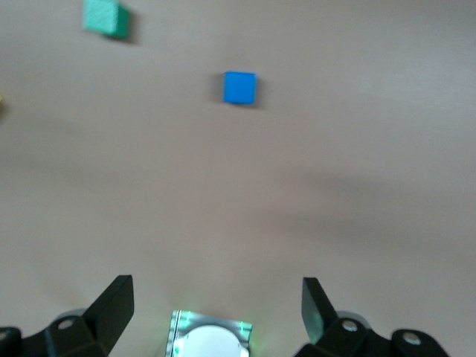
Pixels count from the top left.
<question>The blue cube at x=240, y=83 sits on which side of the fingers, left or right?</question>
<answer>right</answer>
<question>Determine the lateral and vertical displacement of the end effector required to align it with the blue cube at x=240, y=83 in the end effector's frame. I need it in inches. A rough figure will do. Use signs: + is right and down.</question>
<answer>[1, -7]</answer>
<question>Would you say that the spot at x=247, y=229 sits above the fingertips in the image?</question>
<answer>yes</answer>
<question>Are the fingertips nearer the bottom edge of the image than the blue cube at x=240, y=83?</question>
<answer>yes</answer>
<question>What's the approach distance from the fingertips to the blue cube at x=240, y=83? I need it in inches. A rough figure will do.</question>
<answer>13</answer>
